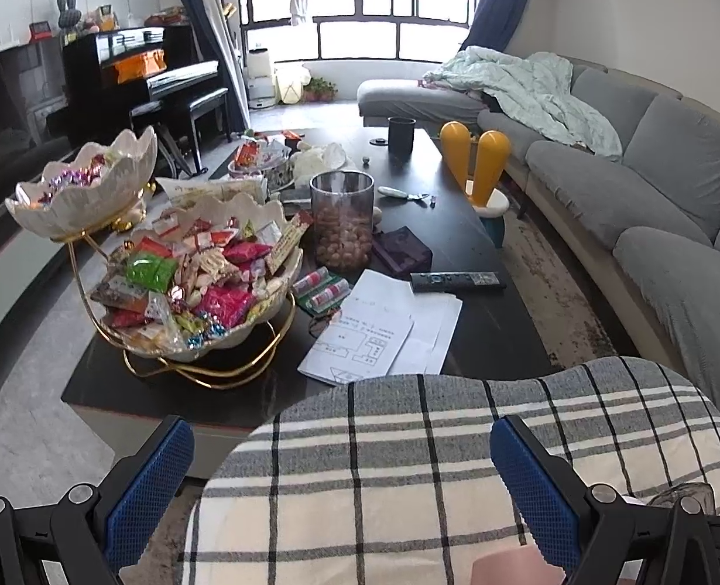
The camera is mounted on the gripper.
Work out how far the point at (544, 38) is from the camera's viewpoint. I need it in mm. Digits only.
2187
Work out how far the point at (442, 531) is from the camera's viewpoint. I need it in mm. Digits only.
211
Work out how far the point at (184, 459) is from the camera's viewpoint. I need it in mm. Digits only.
92
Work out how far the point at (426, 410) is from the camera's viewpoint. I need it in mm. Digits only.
291
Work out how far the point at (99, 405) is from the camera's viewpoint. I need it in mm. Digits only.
371
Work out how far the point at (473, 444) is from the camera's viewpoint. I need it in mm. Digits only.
266
